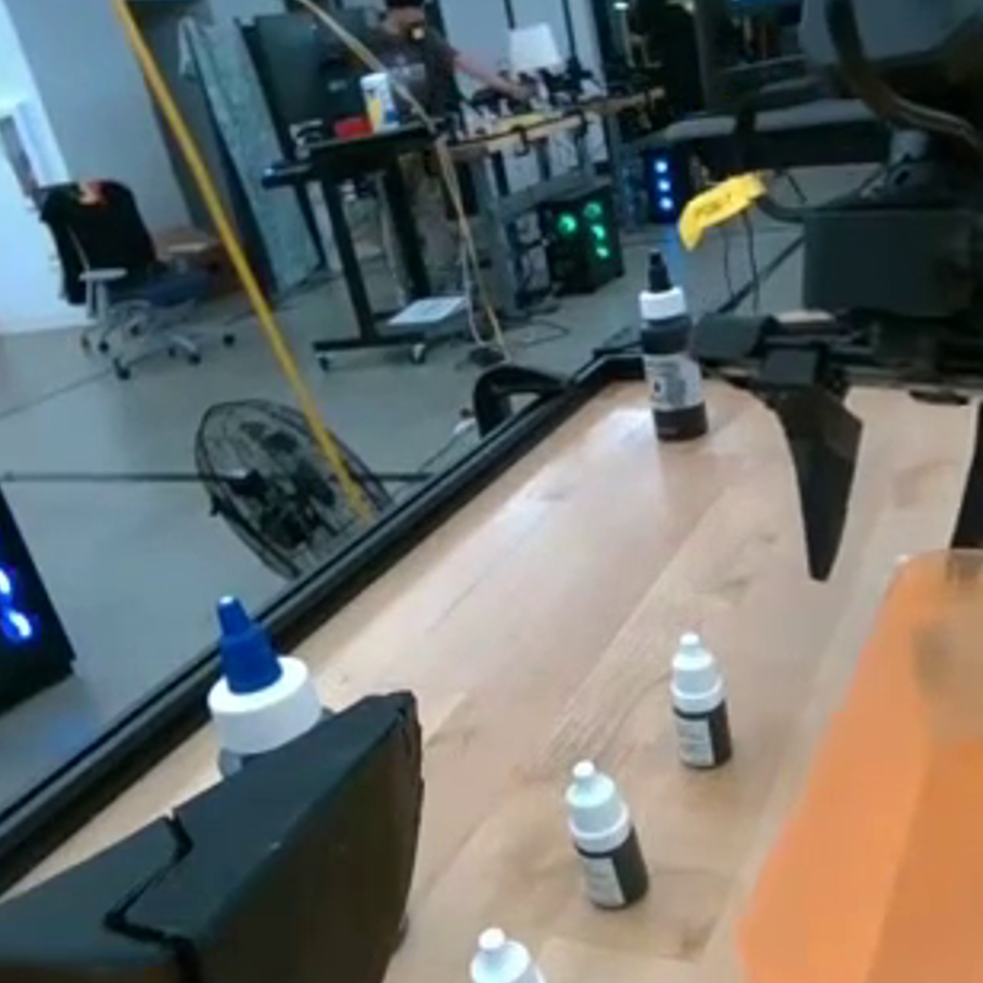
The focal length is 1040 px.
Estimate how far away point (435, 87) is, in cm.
404.9
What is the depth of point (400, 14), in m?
4.073
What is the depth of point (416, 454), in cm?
333.7
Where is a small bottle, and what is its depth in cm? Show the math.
Pixel: (598, 818)
Opposite edges: (586, 760), (622, 903)
Span in the image = √((622 − 586)² + (903 − 760)²) = 147 px
Actual span ≈ 4.6 cm
Distance from the camera = focal length × actual span ÷ span in the image = 1040 × 4.6 ÷ 147 = 32.5 cm
